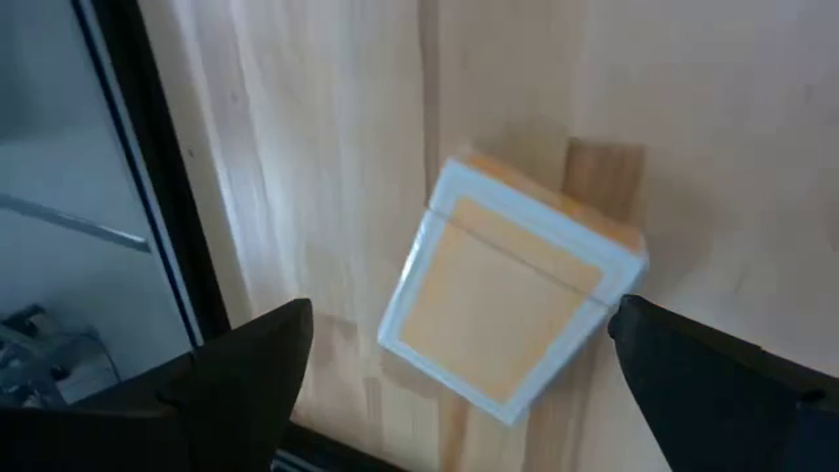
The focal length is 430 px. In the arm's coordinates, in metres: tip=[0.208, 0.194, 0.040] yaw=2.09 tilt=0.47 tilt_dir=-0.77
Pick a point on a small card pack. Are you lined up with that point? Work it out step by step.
Small card pack: pixel (510, 289)
Going straight down, the gripper lands at: (503, 252)
Offset right in the image ~ 0.004 m
Offset up in the image ~ -0.014 m
Image right, in the arm's axes = (cos(yaw), sin(yaw)) = (cos(2.09), sin(2.09)) = (-0.496, 0.868)
Image up, in the arm's axes = (-sin(yaw), cos(yaw)) = (-0.868, -0.496)
Move = offset right * image right + offset up * image up = 0.004 * (-0.496, 0.868) + (-0.014) * (-0.868, -0.496) = (0.010, 0.010) m
Target = tip + move = (0.208, 0.194) + (0.010, 0.010) = (0.218, 0.204) m
Length of the move = sqrt(0.010**2 + 0.010**2) = 0.014 m
Lined up (within 0.02 m)? 0.014 < 0.02, so yes
